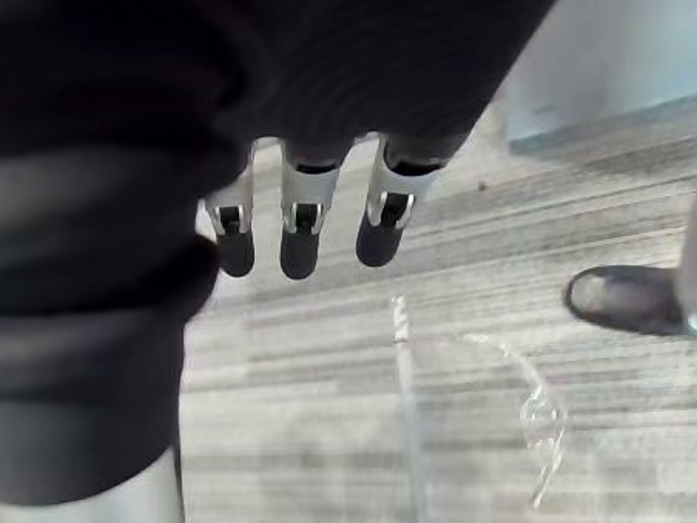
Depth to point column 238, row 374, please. 65.1 cm
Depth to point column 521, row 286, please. 56.1 cm
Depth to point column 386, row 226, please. 16.0 cm
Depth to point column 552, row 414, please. 53.1 cm
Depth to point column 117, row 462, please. 6.0 cm
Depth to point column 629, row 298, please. 52.0 cm
